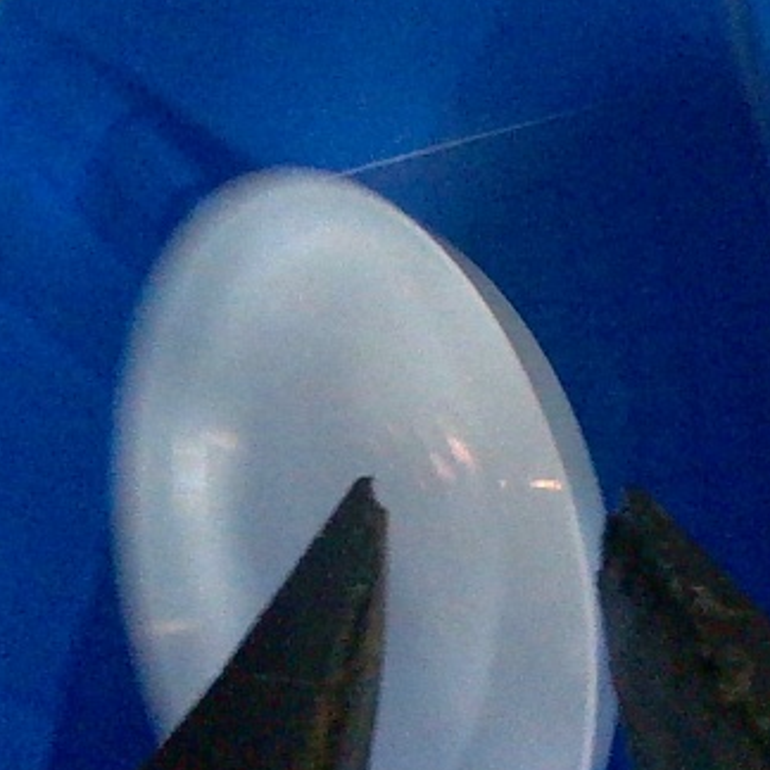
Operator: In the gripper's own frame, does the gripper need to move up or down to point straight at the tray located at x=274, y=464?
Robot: down
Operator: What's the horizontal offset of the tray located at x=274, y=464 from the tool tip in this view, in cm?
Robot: left by 5.1
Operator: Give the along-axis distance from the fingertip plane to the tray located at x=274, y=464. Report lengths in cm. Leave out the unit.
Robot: 14.3
